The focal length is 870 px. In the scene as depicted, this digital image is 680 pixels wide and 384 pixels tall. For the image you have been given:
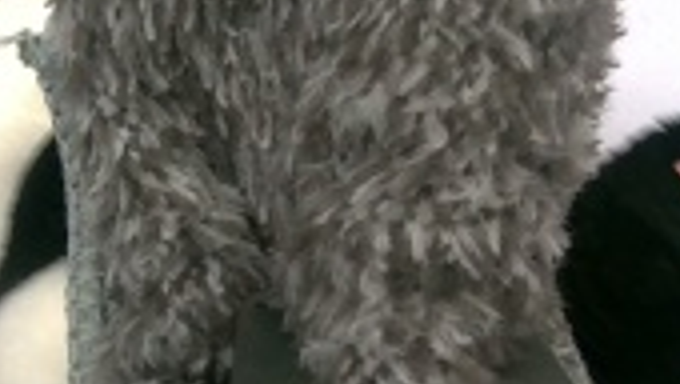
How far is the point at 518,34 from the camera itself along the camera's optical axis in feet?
0.291

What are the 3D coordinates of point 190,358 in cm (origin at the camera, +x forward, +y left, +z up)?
(9.8, 1.7, -1.9)

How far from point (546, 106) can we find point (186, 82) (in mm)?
41

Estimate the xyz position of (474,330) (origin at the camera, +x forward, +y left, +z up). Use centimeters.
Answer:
(8.3, -1.3, -1.3)

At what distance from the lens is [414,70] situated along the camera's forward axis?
0.089m

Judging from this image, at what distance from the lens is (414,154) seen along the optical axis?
0.286 ft

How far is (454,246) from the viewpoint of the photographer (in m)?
0.084

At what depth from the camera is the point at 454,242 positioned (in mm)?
84

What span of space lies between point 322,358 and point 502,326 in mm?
18

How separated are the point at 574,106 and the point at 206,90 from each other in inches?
1.61

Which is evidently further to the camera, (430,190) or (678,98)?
(678,98)

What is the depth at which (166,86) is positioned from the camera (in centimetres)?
10.1

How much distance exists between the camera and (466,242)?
0.276 feet

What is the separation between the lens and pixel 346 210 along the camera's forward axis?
88mm

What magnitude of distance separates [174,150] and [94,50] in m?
0.015

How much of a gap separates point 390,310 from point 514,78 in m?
0.026

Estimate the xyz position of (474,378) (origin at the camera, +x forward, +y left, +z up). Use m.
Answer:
(0.080, -0.012, -0.017)

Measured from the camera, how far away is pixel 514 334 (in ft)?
0.283
